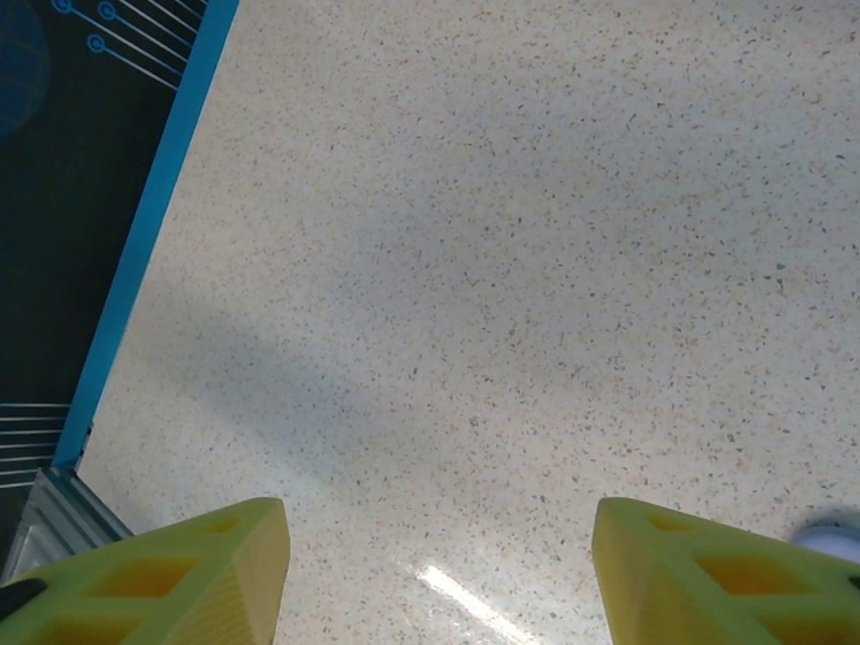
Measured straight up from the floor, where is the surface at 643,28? Its height is 0.0 centimeters.
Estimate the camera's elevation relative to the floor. The camera is at 36.2 centimeters.
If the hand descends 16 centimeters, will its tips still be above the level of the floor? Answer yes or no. yes
